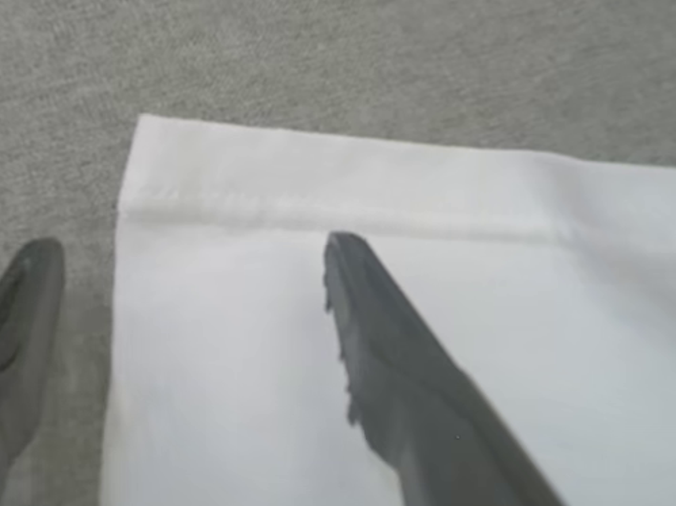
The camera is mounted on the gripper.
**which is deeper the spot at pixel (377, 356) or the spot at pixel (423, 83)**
The spot at pixel (423, 83).

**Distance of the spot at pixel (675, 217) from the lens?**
141 mm.

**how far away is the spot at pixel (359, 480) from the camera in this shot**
109 mm.

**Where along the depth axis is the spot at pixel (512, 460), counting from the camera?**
73 mm.

